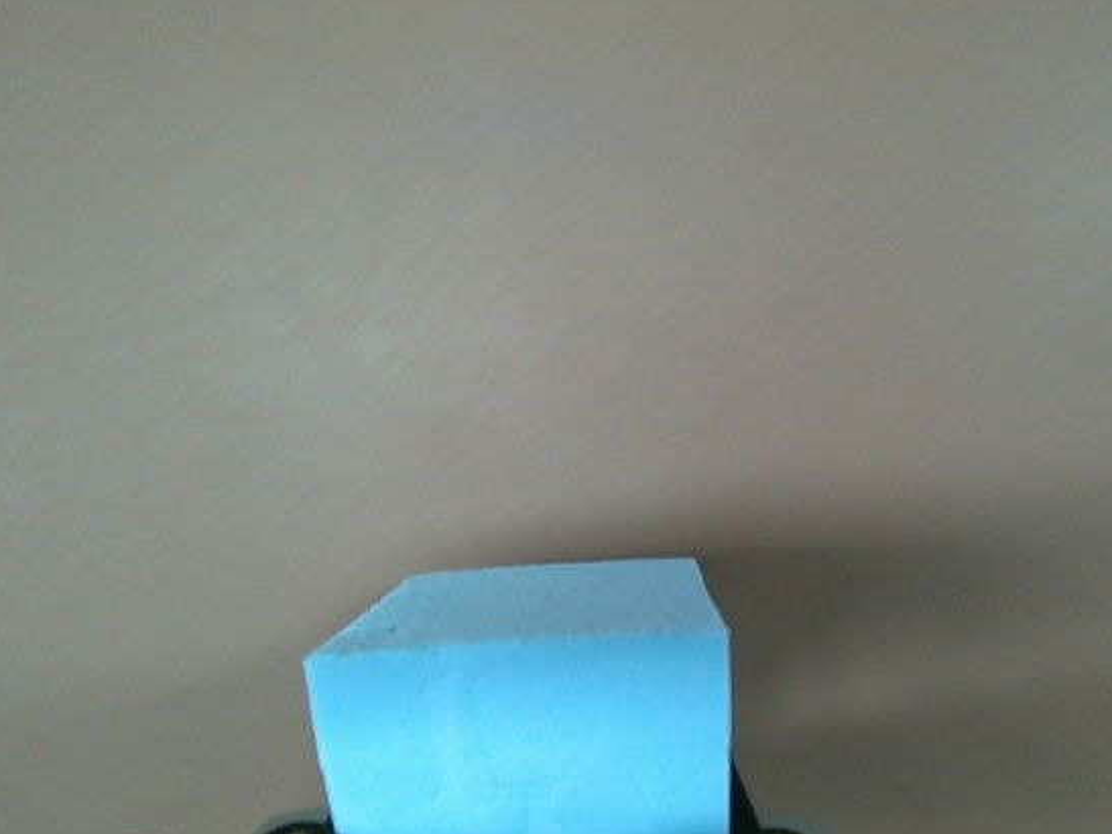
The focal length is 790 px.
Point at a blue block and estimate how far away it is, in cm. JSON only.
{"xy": [521, 725], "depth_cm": 10.9}
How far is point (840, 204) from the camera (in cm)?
17.1
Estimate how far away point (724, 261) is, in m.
0.172
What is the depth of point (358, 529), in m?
0.173
